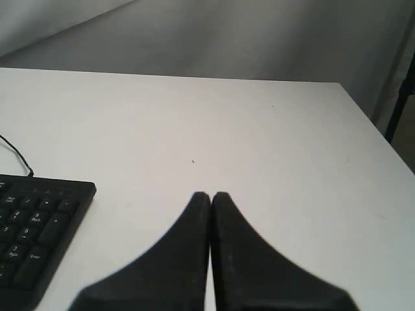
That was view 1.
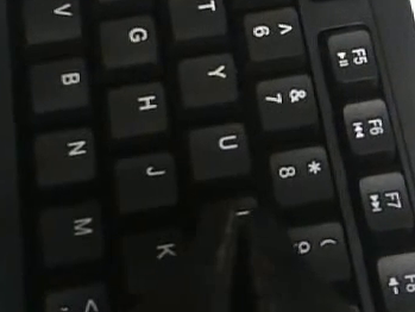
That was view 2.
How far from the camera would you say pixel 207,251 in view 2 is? The scene depth at pixel 207,251 in view 2 is 10 cm.
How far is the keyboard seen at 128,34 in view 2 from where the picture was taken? The keyboard seen at 128,34 in view 2 appears at a camera distance of 15 cm.
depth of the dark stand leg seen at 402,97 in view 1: The dark stand leg seen at 402,97 in view 1 has a depth from the camera of 86 cm.
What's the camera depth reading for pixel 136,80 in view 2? Pixel 136,80 in view 2 is at a depth of 15 cm.
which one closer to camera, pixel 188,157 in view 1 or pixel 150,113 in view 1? Comparing pixel 188,157 in view 1 and pixel 150,113 in view 1, the smaller distance from the camera belongs to pixel 188,157 in view 1.
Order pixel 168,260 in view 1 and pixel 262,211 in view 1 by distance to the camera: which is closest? Of pixel 168,260 in view 1 and pixel 262,211 in view 1, nearest the camera position is pixel 168,260 in view 1.
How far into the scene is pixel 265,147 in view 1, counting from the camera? Pixel 265,147 in view 1 appears at a camera distance of 47 cm.
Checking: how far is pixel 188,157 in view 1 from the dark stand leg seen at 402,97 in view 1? A string stretched from pixel 188,157 in view 1 to the dark stand leg seen at 402,97 in view 1 would measure 70 cm.
